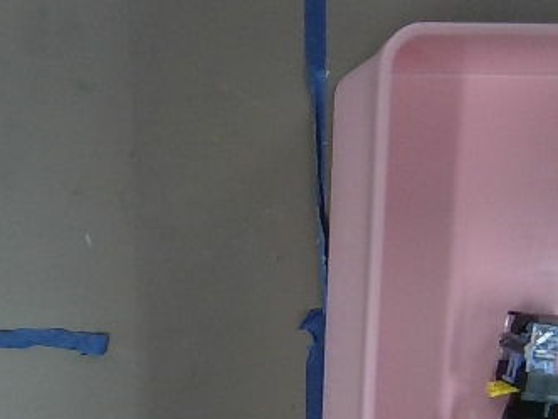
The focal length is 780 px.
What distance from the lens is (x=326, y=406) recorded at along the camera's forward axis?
379 mm

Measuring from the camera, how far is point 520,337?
38.3cm

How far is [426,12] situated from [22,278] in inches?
8.94

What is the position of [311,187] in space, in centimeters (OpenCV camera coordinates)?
(1.5, -1.0, 37.9)

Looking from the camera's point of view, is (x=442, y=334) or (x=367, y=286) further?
(x=442, y=334)

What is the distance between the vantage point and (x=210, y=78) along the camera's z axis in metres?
0.365

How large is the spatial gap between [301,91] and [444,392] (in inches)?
6.65

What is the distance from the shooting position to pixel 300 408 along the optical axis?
39.1 centimetres

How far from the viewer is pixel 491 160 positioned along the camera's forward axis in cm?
39.2

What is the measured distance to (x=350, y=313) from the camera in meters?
0.322

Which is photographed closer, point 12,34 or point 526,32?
point 526,32

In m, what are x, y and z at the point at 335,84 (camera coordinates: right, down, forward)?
(0.026, -0.058, 0.375)

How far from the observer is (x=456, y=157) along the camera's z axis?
1.275 feet

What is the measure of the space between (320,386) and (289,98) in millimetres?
143

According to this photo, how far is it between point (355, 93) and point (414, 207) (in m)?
0.084

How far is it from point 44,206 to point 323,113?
0.455 feet

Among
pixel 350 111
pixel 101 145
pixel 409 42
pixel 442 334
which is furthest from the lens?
pixel 442 334

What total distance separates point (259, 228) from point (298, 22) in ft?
0.316

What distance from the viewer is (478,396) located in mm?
404

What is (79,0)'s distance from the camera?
35.1 cm

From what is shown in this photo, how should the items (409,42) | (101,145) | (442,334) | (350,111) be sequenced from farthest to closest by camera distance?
1. (442,334)
2. (101,145)
3. (350,111)
4. (409,42)

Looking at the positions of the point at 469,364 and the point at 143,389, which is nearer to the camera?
the point at 143,389

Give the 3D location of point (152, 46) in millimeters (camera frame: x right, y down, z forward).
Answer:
(-58, -74, 359)
